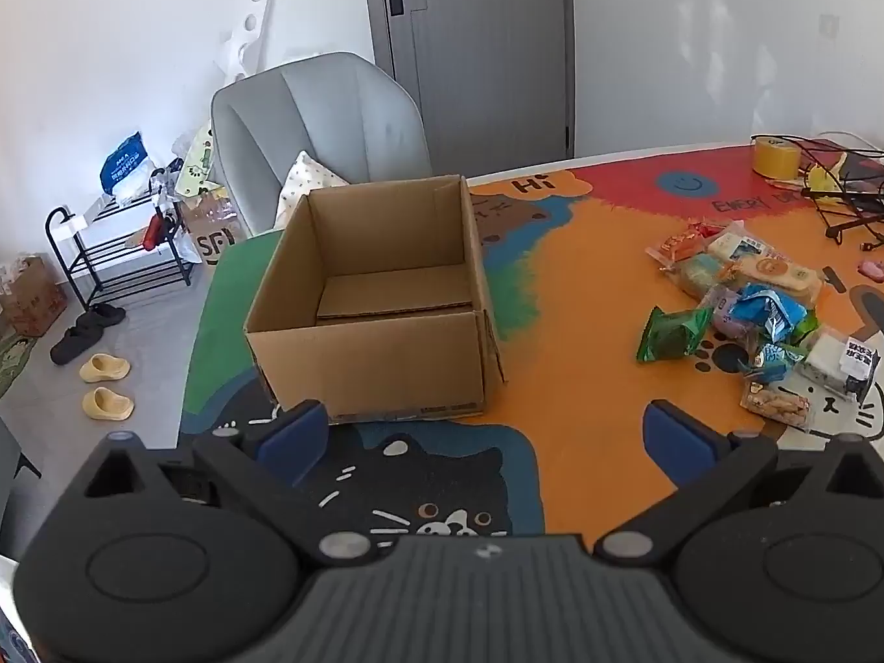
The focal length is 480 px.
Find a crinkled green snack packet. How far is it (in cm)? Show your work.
Location: (671, 336)
Edges: (673, 358), (674, 312)
Size in the image = √((674 - 673)² + (358 - 312)²) = 46 px
Real size ≈ 3.6 cm
Distance from the camera = focal length · real size / size in the image = 480 · 3.6 / 46 = 37.6 cm
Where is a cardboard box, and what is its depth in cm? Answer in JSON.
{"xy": [361, 342], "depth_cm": 28.1}
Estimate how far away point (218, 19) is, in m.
1.45
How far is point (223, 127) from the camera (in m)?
0.76
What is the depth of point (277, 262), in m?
0.34
